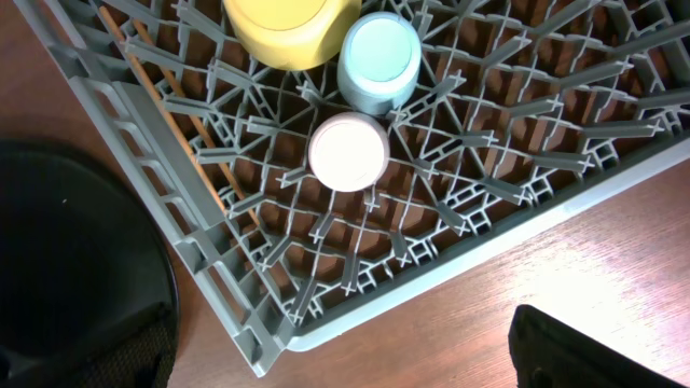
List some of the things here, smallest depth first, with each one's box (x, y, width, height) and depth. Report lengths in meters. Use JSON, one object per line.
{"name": "light blue cup", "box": [337, 12, 85, 103], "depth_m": 0.255}
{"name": "white round cup", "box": [308, 112, 81, 80], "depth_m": 0.266}
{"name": "yellow cup", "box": [223, 0, 138, 70], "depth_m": 0.270}
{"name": "gray plastic dish rack", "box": [15, 0, 675, 376], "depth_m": 0.348}

